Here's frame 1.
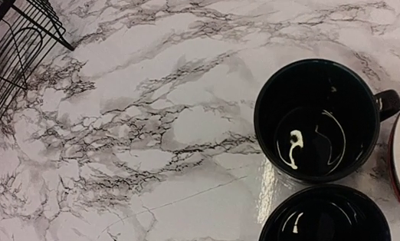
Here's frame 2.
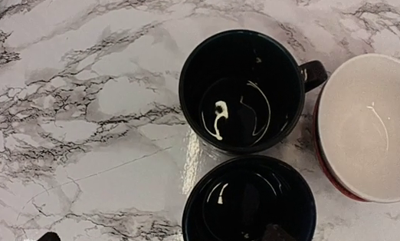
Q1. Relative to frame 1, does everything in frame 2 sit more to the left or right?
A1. left

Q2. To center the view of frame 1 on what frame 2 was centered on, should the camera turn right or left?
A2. right

